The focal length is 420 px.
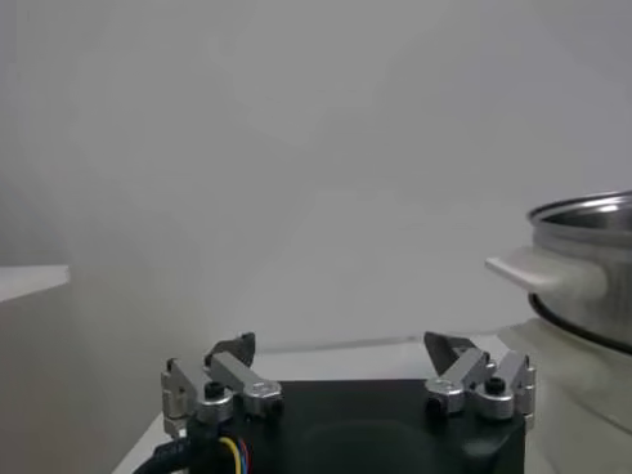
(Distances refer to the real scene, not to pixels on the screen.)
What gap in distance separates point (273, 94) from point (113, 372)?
21.50 inches

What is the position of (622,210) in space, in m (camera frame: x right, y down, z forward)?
(0.312, -0.027, 0.425)

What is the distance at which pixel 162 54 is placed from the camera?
25.20 inches

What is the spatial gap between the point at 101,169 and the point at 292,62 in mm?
347

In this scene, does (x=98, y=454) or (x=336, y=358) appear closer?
(x=336, y=358)

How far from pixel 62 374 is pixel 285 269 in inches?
17.66

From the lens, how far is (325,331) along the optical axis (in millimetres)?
694

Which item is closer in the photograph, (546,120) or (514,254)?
(514,254)

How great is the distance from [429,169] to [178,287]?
445 millimetres

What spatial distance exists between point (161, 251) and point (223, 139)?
0.21 metres

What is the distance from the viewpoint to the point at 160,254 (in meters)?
0.69

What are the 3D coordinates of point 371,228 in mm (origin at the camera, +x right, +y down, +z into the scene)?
(87, -13, 661)

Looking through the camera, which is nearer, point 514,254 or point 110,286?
point 514,254

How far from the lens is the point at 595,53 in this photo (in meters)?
0.59

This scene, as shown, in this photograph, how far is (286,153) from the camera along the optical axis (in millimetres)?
651

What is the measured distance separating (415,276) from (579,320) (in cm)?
38.7

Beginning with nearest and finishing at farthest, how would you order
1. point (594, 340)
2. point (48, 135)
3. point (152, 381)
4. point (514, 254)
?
point (594, 340) < point (514, 254) < point (48, 135) < point (152, 381)

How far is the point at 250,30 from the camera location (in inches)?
24.64

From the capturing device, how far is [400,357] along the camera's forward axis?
2.048 feet

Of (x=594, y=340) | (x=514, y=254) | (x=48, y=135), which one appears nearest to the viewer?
(x=594, y=340)

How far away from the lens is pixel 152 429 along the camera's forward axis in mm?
491

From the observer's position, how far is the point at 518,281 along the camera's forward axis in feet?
0.92

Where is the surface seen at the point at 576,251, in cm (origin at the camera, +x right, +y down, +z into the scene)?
(17.1, 1.0, 27.5)
